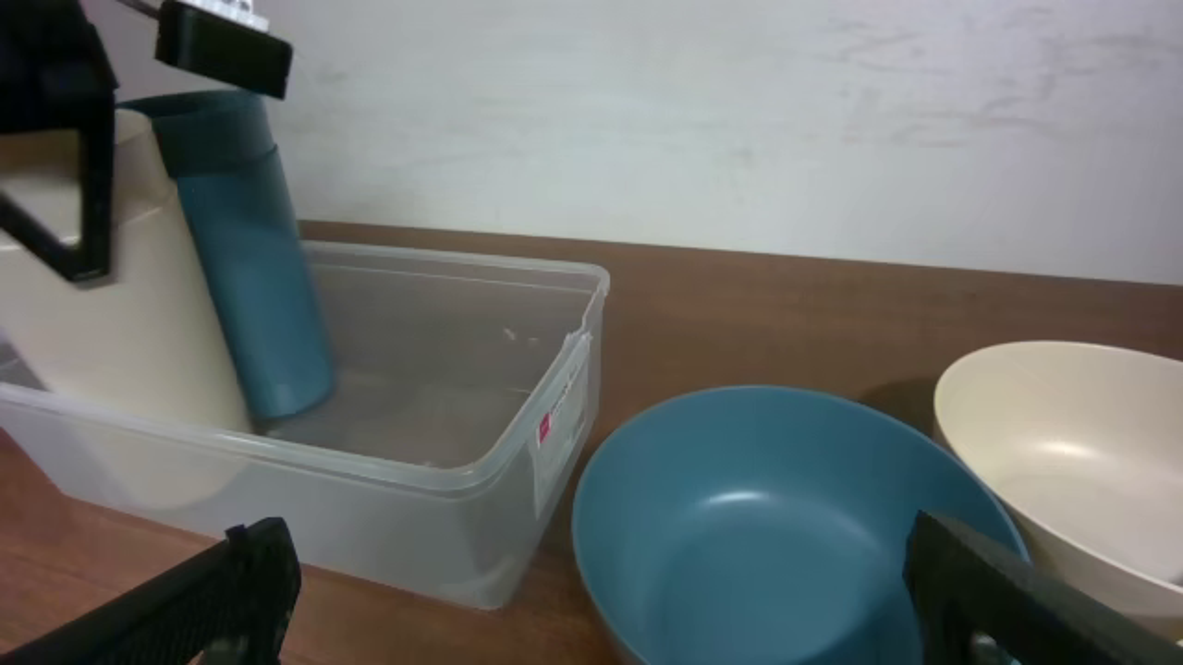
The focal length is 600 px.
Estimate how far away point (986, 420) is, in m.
0.344
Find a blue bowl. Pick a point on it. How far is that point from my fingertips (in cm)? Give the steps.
Where the fingertips would meet: pixel (584, 550), depth ~ 9.5 cm
Blue bowl: pixel (753, 492), depth ~ 31.0 cm
Forward = object depth - fingertip depth = 31.0 - 9.5 = 21.5 cm
Right of the fingertips ~ 8.7 cm
Down from the fingertips ~ 4.9 cm
Straight-line distance = sqrt(forward**2 + right**2 + down**2) = sqrt(21.5**2 + 8.7**2 + 4.9**2) = 23.7 cm
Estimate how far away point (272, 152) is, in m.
0.342
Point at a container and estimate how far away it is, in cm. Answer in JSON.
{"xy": [413, 477], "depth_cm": 22.3}
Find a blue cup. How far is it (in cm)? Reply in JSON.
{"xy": [219, 150], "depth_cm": 31.2}
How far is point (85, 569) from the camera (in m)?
0.312
